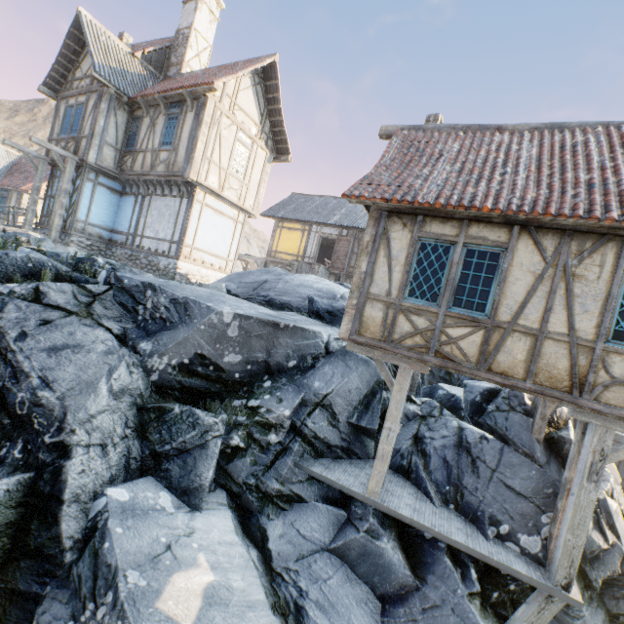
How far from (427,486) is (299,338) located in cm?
451

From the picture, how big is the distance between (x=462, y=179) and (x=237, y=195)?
31.9 ft

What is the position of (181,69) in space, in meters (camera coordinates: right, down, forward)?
(-6.39, -11.90, 15.33)

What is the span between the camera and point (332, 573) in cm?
636

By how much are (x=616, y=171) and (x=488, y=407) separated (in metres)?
6.27

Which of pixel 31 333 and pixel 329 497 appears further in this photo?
pixel 329 497

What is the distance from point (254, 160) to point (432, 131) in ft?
26.7

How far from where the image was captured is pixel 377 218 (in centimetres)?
681

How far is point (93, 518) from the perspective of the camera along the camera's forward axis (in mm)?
5027

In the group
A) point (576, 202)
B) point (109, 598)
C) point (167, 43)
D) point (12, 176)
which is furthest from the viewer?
point (12, 176)

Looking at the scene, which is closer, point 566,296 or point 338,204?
point 566,296

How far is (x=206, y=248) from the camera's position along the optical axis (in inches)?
509

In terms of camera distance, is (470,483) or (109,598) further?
(470,483)

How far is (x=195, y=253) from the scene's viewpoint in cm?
1253

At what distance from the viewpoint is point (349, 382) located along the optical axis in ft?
25.7

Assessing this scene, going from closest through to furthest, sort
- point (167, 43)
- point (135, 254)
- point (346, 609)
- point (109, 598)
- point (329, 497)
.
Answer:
point (109, 598) → point (346, 609) → point (329, 497) → point (135, 254) → point (167, 43)

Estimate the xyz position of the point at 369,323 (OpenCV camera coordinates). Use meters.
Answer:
(1.22, 0.24, 6.68)

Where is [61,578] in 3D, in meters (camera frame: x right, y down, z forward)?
(-3.76, 4.01, 4.69)

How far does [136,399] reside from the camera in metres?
6.25

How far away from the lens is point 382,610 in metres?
6.11

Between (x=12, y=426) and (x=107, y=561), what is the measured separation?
269cm

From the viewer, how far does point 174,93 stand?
11.5m

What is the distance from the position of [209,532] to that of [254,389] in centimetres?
283
